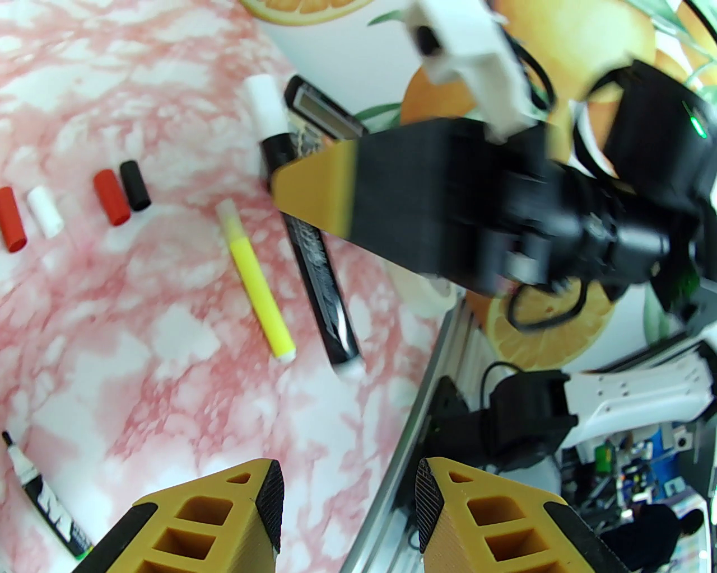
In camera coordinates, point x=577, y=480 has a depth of 241.9 cm.
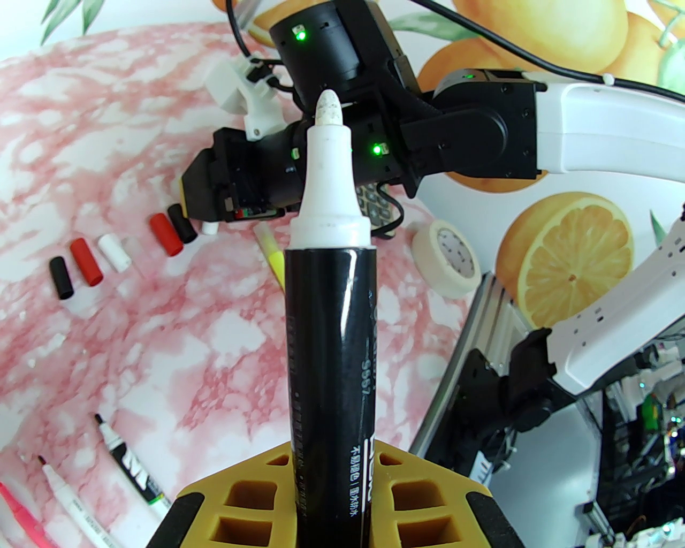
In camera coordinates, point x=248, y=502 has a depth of 7.3 cm.
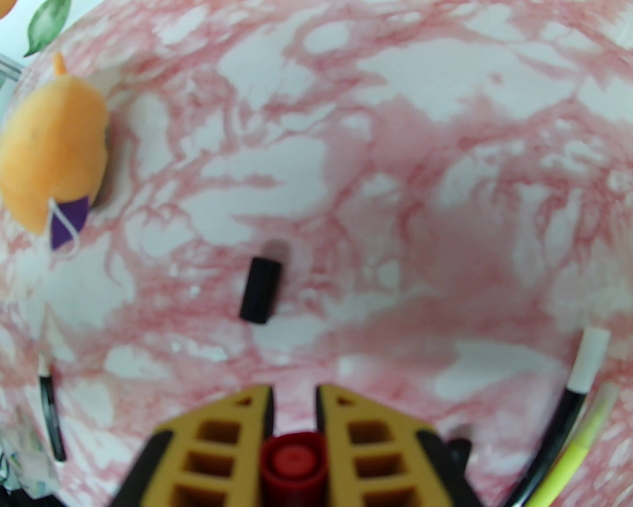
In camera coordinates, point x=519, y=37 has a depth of 13.3 cm.
